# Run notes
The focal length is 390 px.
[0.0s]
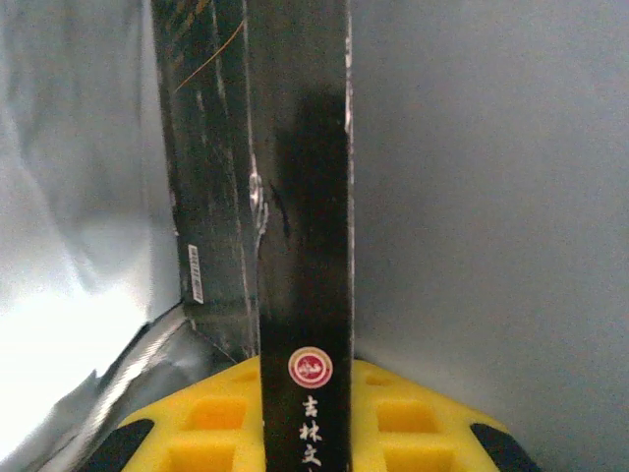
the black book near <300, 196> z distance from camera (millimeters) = 51
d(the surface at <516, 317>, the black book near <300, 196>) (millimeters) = 40
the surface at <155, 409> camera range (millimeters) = 66
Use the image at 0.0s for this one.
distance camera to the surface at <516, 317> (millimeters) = 62
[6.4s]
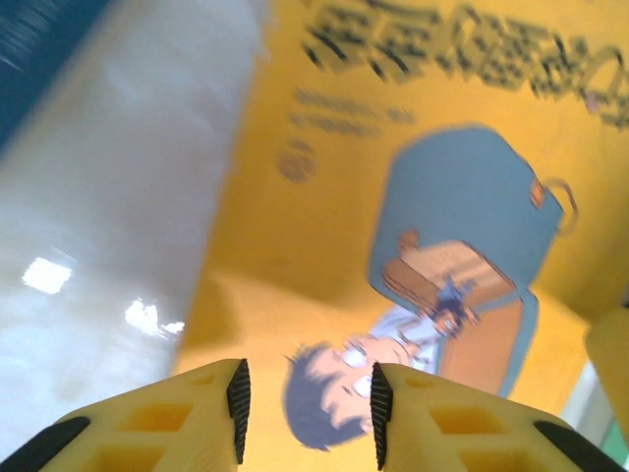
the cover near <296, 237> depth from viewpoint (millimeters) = 113
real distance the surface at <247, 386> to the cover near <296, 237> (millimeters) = 43
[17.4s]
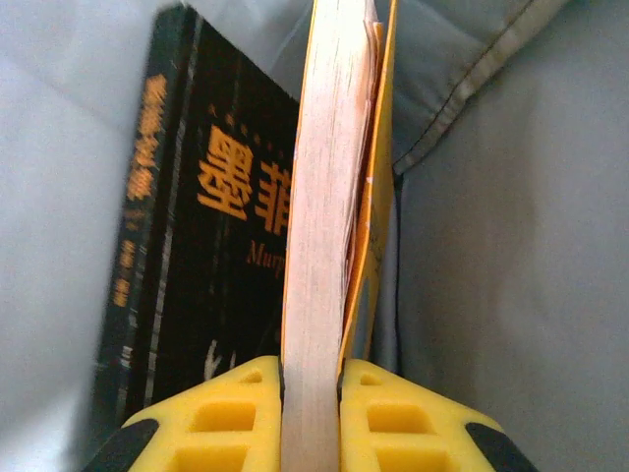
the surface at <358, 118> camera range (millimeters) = 83
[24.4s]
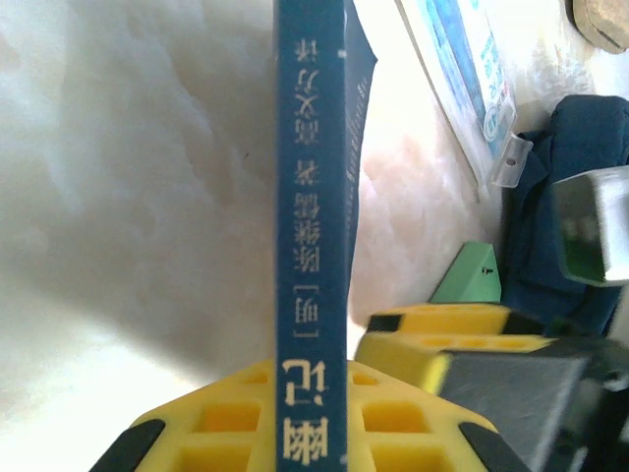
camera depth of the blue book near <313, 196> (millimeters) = 57
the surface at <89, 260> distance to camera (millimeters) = 111
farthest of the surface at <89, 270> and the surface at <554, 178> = surface at <554, 178>
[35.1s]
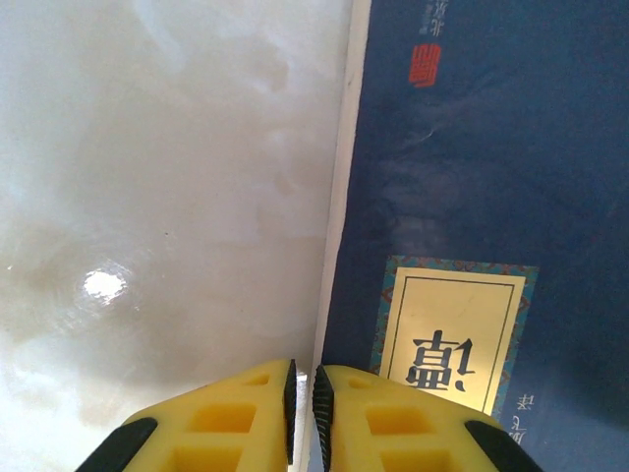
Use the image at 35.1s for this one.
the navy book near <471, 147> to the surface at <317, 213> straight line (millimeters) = 35
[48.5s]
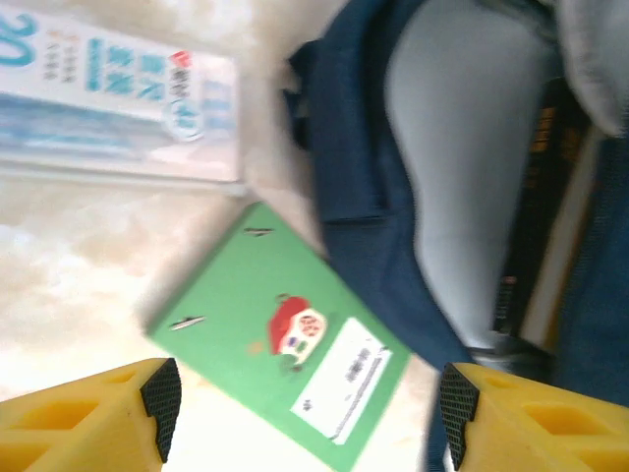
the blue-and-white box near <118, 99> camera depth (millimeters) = 198
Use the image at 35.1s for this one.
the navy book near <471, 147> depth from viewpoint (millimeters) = 77
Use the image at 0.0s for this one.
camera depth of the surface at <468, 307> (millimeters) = 66
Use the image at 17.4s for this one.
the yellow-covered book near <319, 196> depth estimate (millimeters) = 81
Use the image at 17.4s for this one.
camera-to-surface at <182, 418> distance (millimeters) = 65
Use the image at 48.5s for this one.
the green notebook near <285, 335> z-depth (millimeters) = 214
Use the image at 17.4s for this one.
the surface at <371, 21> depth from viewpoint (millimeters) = 86
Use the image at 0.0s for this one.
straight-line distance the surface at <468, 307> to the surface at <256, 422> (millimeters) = 40
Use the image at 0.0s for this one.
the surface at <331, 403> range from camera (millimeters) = 53
